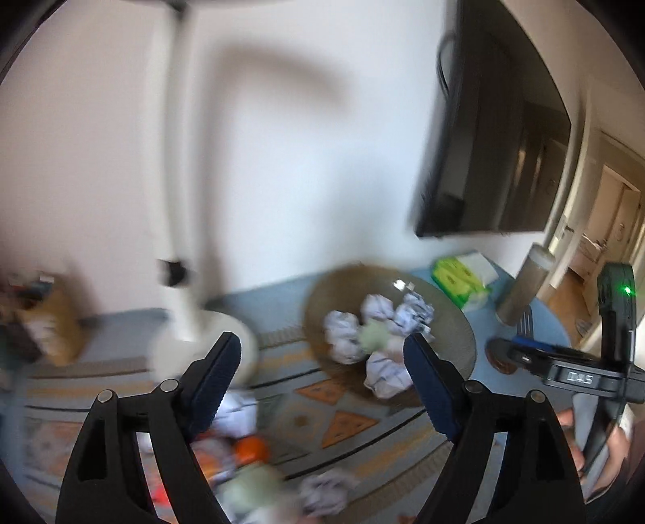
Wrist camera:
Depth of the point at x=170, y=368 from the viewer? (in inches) Approx. 10.7 inches
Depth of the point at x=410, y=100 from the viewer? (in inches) Approx. 12.9 inches
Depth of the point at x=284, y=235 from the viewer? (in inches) Approx. 15.3 inches
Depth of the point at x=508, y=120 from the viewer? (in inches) Approx. 12.2 inches
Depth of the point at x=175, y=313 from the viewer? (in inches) Approx. 11.1 inches
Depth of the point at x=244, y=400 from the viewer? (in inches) Approx. 9.2 inches
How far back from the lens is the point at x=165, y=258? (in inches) Approx. 9.8 inches
